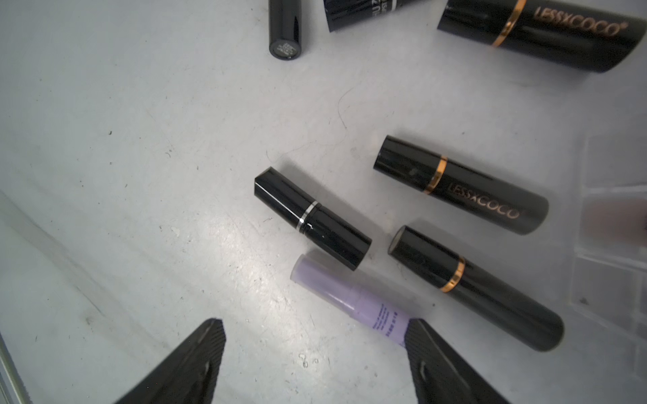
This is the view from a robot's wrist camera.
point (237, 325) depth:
16 centimeters
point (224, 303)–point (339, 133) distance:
14 centimeters
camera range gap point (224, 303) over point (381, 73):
3 centimeters
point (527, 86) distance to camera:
12 centimeters
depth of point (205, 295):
17 centimeters
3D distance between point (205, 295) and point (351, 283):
11 centimeters
